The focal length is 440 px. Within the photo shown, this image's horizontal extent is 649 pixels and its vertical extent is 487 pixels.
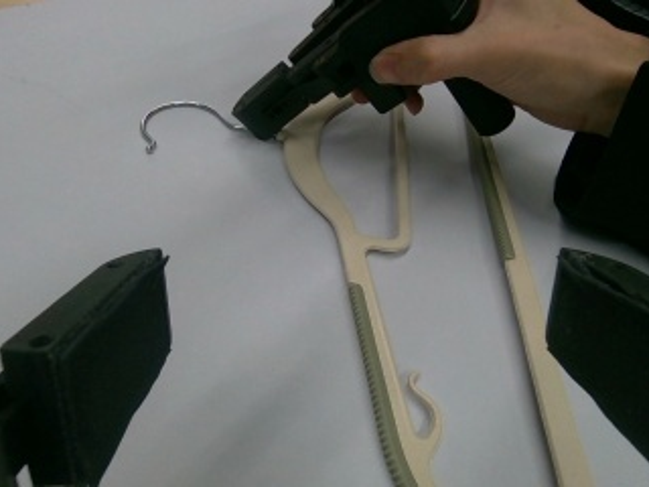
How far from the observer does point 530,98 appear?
21.3 centimetres

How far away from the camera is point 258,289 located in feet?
0.614

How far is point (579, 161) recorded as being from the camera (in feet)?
0.793

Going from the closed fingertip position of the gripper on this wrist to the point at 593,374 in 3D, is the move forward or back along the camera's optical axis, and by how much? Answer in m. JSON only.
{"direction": "back", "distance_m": 0.029}

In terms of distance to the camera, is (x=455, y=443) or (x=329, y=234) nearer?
(x=455, y=443)

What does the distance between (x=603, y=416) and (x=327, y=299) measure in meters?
0.117

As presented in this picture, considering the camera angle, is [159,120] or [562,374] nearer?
[562,374]

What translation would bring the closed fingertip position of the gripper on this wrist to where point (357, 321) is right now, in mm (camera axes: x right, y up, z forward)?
(7, -25, 68)

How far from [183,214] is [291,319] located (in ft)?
0.248

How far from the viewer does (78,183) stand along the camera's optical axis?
21.1 cm

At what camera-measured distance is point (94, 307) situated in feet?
0.224

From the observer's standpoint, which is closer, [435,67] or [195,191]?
[435,67]

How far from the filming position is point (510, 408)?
169 mm

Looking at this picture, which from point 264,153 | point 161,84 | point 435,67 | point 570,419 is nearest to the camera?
point 570,419

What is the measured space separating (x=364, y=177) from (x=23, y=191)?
0.170m

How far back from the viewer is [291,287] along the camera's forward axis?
0.626 ft

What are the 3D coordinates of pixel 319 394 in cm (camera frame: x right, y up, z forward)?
(-0.2, -5.5, 16.1)

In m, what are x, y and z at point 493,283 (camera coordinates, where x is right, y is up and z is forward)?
(0.080, -0.019, 0.210)

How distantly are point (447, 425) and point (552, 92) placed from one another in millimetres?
158

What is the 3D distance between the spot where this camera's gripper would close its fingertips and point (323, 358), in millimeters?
68

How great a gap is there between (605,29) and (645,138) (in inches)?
2.13

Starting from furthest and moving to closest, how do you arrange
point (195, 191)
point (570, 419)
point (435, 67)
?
point (195, 191) > point (435, 67) > point (570, 419)

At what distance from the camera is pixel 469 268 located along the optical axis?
0.699ft

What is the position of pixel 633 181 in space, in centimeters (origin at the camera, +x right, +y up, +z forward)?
(14.6, 2.9, 21.1)

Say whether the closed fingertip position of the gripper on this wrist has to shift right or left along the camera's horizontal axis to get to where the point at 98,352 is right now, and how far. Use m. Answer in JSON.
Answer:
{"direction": "left", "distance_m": 0.041}

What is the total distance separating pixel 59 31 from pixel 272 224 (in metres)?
0.229

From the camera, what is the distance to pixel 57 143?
227mm
